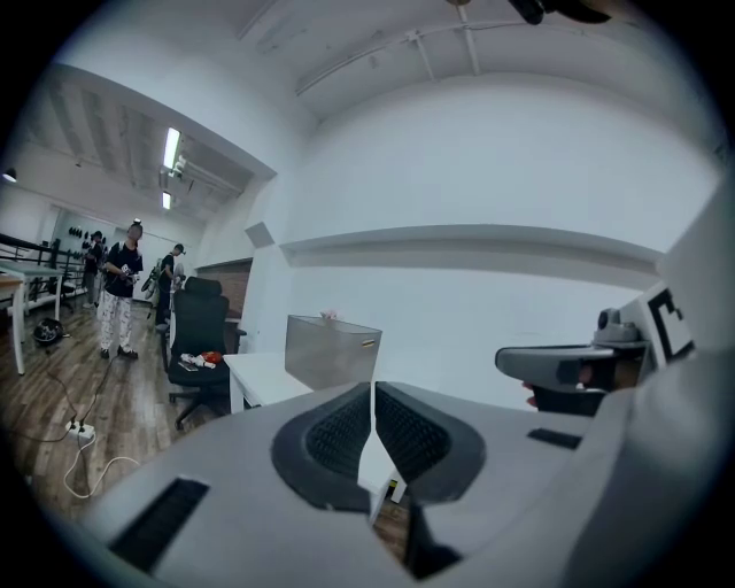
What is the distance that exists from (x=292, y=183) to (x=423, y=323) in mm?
1577

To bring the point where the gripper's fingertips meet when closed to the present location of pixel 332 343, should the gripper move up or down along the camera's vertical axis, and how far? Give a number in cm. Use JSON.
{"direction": "down", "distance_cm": 9.9}

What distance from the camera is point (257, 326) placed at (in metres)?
1.218

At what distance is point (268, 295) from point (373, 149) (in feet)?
4.315

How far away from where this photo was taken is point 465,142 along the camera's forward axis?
2.152 ft

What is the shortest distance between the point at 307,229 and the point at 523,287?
1.280m

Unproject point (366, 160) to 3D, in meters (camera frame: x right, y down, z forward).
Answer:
(-0.017, -0.874, 0.966)

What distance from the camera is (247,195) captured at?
227.9cm

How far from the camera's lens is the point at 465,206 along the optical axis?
24.89 inches

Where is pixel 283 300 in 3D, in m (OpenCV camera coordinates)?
(-0.724, 0.054, 1.362)

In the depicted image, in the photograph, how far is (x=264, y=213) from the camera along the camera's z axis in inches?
46.53

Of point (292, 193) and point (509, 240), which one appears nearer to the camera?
point (509, 240)

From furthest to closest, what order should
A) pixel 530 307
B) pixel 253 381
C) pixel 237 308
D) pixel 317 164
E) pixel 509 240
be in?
pixel 237 308 → pixel 317 164 → pixel 509 240 → pixel 530 307 → pixel 253 381

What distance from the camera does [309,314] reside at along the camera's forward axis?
1.199 m

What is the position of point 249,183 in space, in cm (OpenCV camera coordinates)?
(-212.4, -196.9, 240.3)

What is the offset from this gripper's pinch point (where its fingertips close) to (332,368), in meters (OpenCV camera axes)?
(-0.122, 0.175, 0.392)

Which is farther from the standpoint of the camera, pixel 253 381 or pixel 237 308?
pixel 237 308

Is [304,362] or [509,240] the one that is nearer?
[304,362]

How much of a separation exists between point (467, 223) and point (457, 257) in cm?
18.3

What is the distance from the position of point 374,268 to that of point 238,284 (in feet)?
7.068

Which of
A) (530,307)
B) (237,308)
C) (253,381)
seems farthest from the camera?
(237,308)

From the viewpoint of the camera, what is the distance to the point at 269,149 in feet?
3.629

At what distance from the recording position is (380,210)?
840mm

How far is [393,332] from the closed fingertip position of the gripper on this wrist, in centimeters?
78.2

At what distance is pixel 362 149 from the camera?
1008 millimetres

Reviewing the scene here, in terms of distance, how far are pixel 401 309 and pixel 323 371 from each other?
0.494m

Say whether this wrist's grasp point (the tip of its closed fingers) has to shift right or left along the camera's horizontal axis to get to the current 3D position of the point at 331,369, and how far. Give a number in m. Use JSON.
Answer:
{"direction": "left", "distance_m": 0.126}
